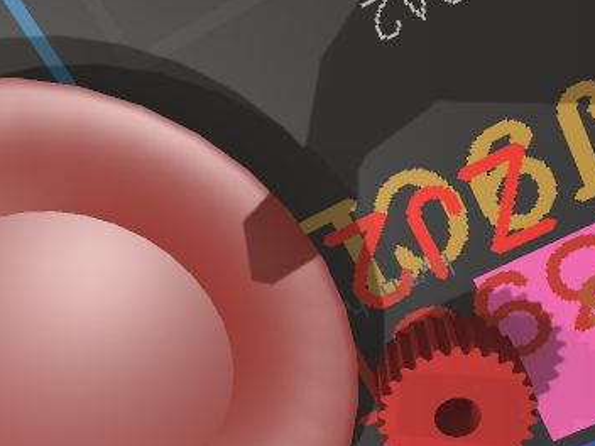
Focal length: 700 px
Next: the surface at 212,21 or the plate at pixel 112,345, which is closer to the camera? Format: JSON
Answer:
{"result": "surface at 212,21"}
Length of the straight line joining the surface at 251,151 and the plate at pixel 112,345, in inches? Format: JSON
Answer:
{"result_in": 2.9}
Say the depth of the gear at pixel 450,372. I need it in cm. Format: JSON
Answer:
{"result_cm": 19.0}
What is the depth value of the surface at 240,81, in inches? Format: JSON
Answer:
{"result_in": 7.4}
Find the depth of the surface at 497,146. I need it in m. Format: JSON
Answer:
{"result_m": 0.190}
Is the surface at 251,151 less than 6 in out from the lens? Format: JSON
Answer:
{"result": false}
